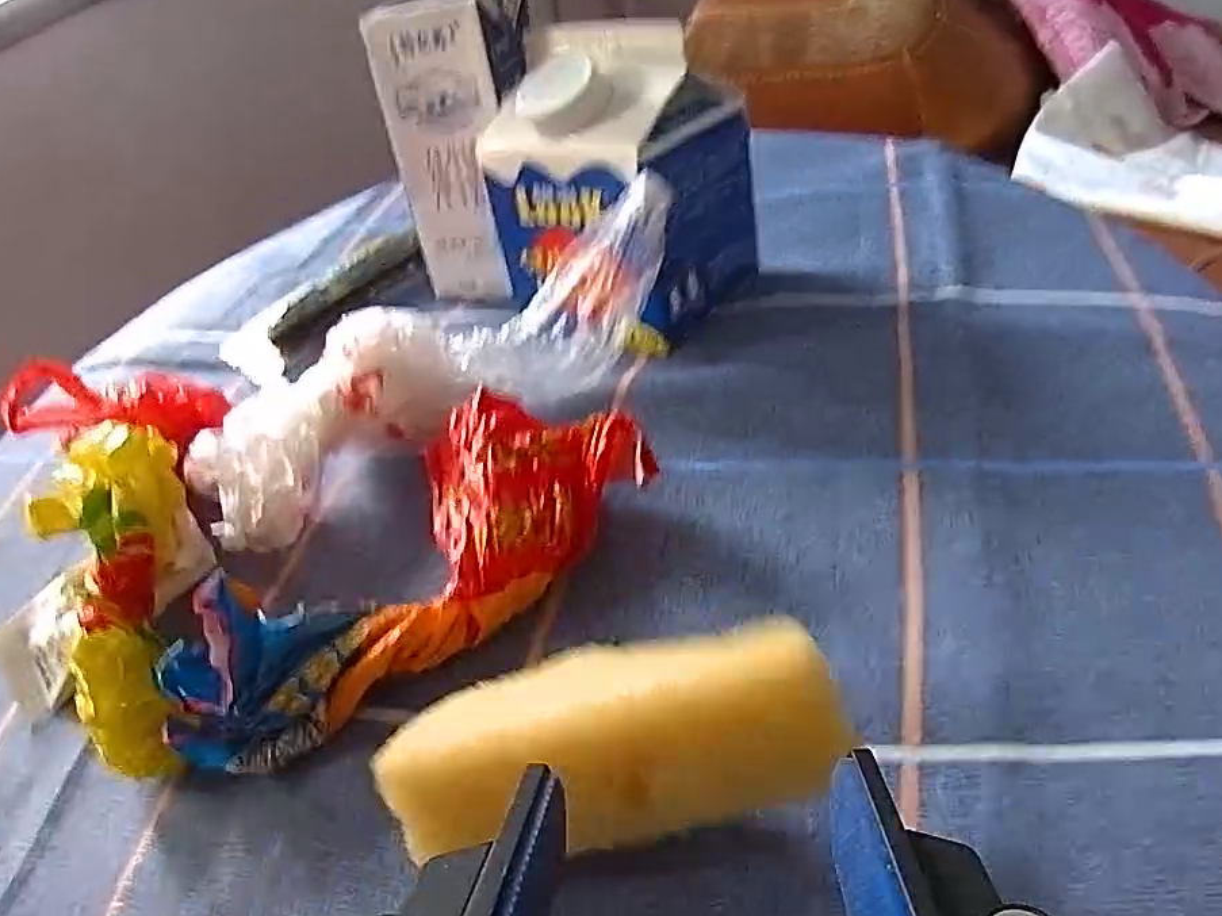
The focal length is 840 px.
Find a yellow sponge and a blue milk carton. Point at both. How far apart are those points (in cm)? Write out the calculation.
Yellow sponge: pixel (696, 731), depth ≈ 14.1 cm
Blue milk carton: pixel (613, 102), depth ≈ 23.7 cm
Gap across the image ≈ 17.9 cm
Depth gap = 23.7 - 14.1 = 9.6 cm
Total distance = √(gap across the image² + depth gap²) = √(17.9² + 9.6²) = 20.3 cm
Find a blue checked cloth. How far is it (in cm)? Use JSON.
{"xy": [1123, 608], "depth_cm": 18.2}
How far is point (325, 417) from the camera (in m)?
0.233
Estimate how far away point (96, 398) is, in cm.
23.3
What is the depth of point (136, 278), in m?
1.203
